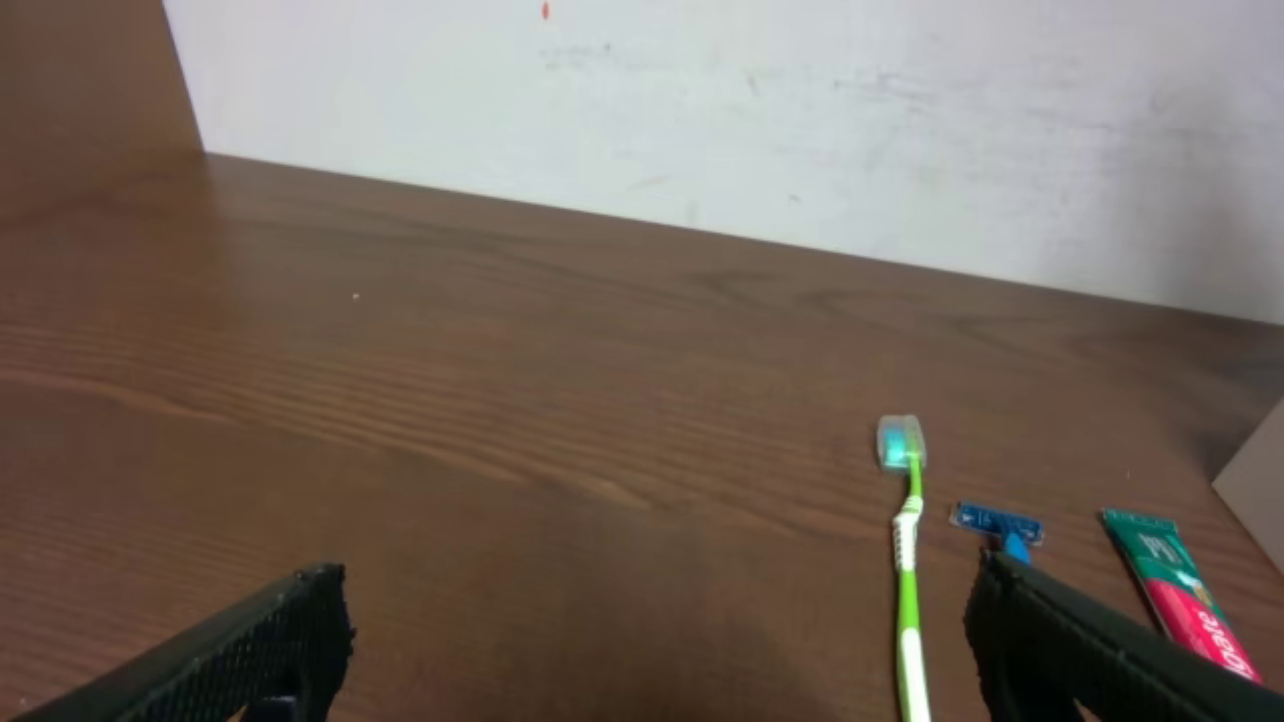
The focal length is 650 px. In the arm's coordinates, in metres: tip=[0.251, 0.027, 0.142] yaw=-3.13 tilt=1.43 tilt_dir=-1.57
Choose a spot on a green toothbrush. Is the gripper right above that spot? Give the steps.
Green toothbrush: at (903, 450)
Where the gripper would land: below the picture
Gap right in the picture ≈ 0.157 m
Gap up in the picture ≈ 0.209 m
Picture right, in the arm's axes = (cos(yaw), sin(yaw)) = (cos(-3.13), sin(-3.13)) = (-1.000, -0.012)
Picture up, in the arm's axes = (-sin(yaw), cos(yaw)) = (0.012, -1.000)
Move = gap right × picture right + gap up × picture up = 0.157 × (-1.000, -0.012) + 0.209 × (0.012, -1.000) = (-0.154, -0.211) m
Target = tip + move = (0.251, 0.027) + (-0.154, -0.211) = (0.097, -0.184) m
Distance to move = √((-0.154)² + (-0.211)²) = 0.261 m
Lined up (within 0.02 m)? 0.261 ≥ 0.02, so no
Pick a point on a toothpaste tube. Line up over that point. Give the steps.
Toothpaste tube: at (1144, 534)
Where the gripper would land: below the picture
Gap right in the picture ≈ 0.265 m
Gap up in the picture ≈ 0.159 m
Picture right, in the arm's axes = (cos(yaw), sin(yaw)) = (cos(-3.13), sin(-3.13)) = (-1.000, -0.012)
Picture up, in the arm's axes = (-sin(yaw), cos(yaw)) = (0.012, -1.000)
Move = gap right × picture right + gap up × picture up = 0.265 × (-1.000, -0.012) + 0.159 × (0.012, -1.000) = (-0.263, -0.162) m
Target = tip + move = (0.251, 0.027) + (-0.263, -0.162) = (-0.012, -0.135) m
Distance to move = √((-0.263)² + (-0.162)²) = 0.309 m
Lined up before moving (within 0.02 m)? 0.309 ≥ 0.02, so no
